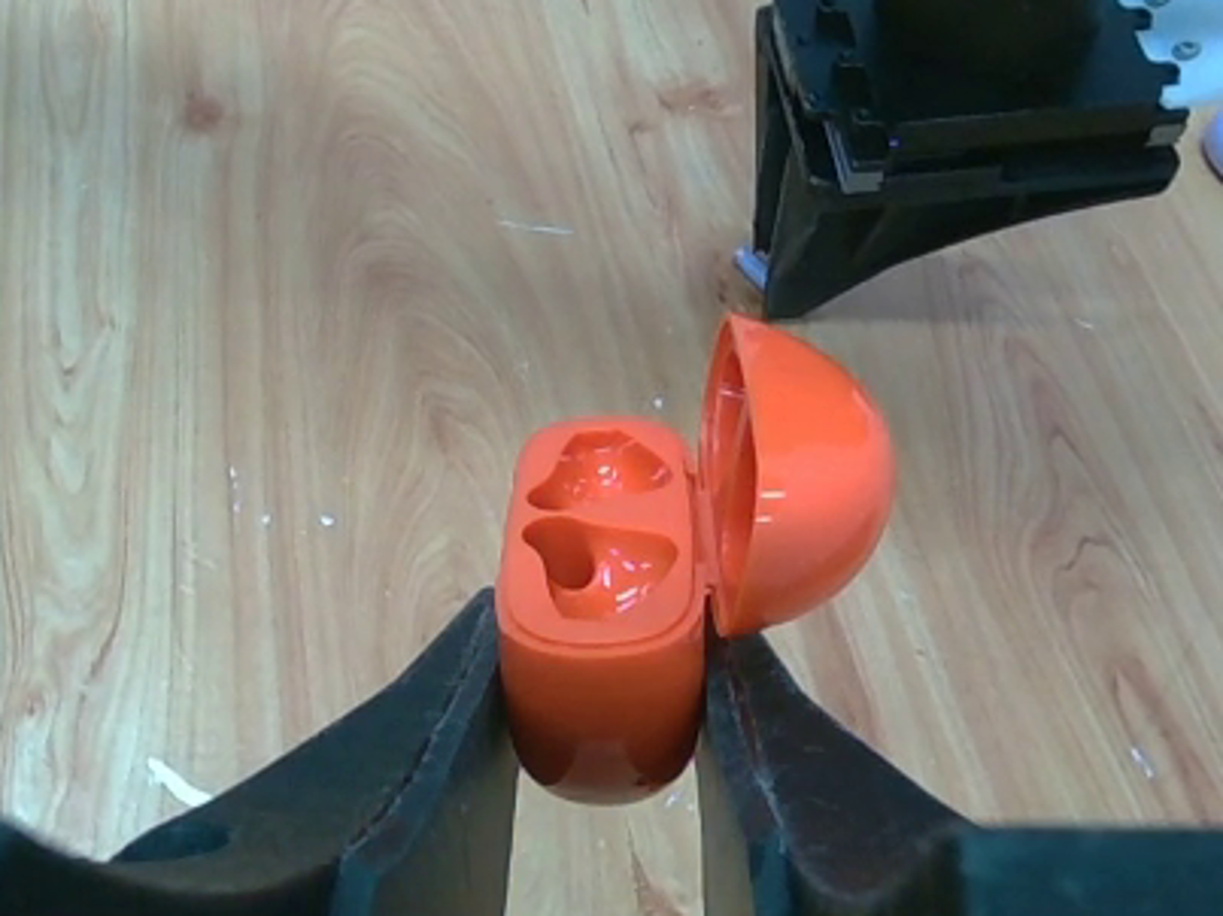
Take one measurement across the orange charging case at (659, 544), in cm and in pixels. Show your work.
Actual size ≈ 4.7 cm
Edge pixels: (511, 712), (824, 357)
Size in the image = √((824 - 511)² + (712 - 357)²) = 473 px
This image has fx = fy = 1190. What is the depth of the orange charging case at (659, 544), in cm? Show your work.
Distance = focal length × actual size / size in the image = 1190 × 4.7 / 473 = 11.8 cm
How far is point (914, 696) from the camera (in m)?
0.318
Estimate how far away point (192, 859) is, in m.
0.068
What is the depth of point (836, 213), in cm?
32.4
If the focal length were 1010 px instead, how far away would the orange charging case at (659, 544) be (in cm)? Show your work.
Distance = focal length × actual size / size in the image = 1010 × 4.7 / 473 = 10.0 cm
